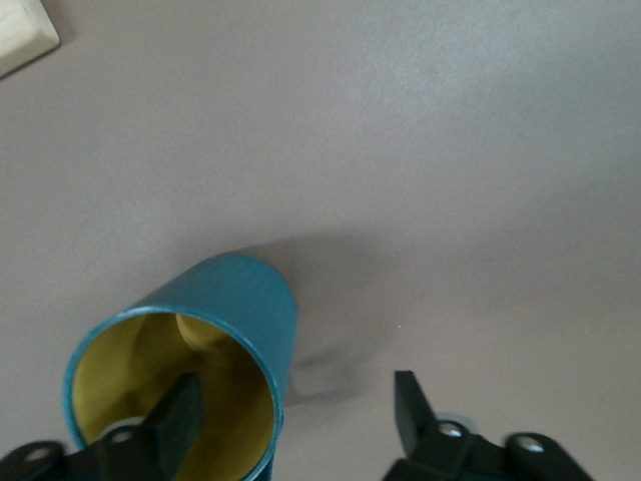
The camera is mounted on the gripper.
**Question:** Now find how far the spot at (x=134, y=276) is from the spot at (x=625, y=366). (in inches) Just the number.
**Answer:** 11.5

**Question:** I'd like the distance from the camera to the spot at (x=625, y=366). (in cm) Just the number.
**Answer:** 22.4

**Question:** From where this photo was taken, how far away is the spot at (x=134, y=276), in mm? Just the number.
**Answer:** 225

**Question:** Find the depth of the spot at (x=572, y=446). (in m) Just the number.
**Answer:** 0.234

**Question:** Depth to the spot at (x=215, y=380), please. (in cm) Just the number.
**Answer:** 20.9

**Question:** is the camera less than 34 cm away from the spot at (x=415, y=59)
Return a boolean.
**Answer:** True

